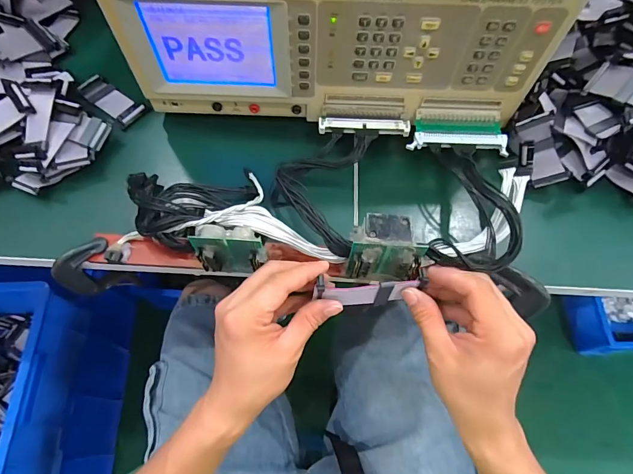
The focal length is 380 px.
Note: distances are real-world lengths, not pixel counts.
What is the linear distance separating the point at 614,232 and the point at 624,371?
875 mm

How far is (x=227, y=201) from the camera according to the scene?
0.413 meters

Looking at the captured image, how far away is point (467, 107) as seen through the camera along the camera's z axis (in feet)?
1.431

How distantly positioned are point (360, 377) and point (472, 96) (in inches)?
14.28

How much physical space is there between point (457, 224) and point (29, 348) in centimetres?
72.9

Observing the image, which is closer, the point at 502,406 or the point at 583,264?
the point at 502,406

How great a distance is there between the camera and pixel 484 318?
284 mm

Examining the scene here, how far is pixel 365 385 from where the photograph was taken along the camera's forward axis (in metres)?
0.483

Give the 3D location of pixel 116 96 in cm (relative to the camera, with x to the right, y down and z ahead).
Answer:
(-25.6, -18.0, 48.7)

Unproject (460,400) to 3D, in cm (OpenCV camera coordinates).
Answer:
(10.9, 12.4, 29.3)

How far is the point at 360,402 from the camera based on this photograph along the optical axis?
485mm

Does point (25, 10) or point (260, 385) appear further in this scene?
point (25, 10)

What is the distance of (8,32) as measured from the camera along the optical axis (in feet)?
1.488

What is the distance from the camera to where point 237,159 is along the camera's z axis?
1.628 ft

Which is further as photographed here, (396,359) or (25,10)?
(25,10)

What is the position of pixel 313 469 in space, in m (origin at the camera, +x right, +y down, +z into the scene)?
(-0.003, 0.283, 0.467)

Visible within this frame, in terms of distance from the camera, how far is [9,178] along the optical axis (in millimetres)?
411

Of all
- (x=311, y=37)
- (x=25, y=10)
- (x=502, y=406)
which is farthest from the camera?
(x=25, y=10)

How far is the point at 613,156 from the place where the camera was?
435mm

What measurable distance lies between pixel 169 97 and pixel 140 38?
0.075 meters

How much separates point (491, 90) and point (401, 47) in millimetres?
118

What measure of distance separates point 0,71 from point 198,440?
473mm

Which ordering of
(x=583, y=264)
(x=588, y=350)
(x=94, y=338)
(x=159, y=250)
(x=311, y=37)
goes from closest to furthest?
(x=311, y=37) → (x=159, y=250) → (x=583, y=264) → (x=94, y=338) → (x=588, y=350)
